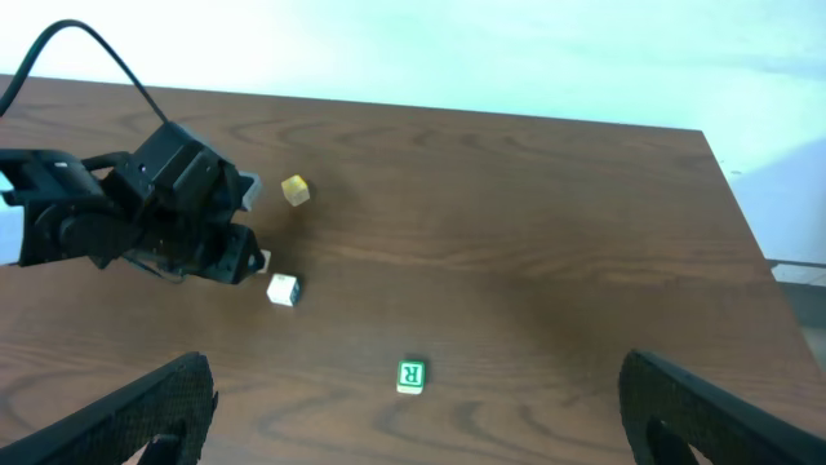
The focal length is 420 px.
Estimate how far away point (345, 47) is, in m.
0.73
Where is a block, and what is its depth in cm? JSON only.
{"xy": [411, 368], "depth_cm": 49.5}
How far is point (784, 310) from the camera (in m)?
0.59
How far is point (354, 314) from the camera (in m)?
0.56
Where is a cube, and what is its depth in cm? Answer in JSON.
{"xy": [293, 186], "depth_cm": 63.9}
